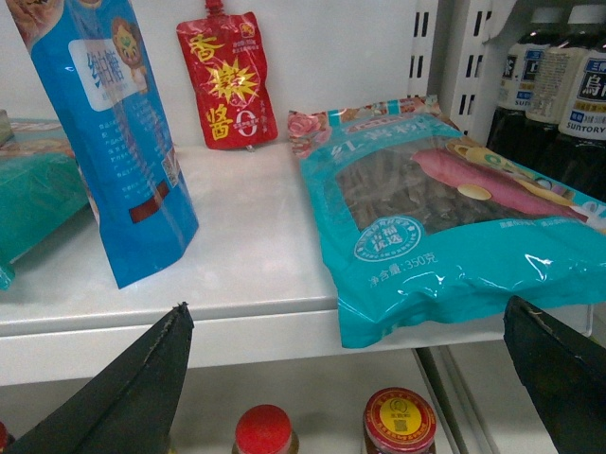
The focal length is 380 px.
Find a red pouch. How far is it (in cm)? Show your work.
Location: (222, 46)
Edges: (192, 82), (266, 63)
Span in pixels = sqrt((266 - 192)**2 + (82 - 63)**2) = 76 px
Physical span ~ 9.2 cm
Distance = focal length * physical span / span in pixels = 380 * 9.2 / 76 = 46.0 cm
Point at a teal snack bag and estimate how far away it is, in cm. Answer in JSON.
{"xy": [436, 229], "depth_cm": 22.4}
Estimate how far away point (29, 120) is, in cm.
40.9
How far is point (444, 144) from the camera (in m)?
0.326
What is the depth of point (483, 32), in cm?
47.6
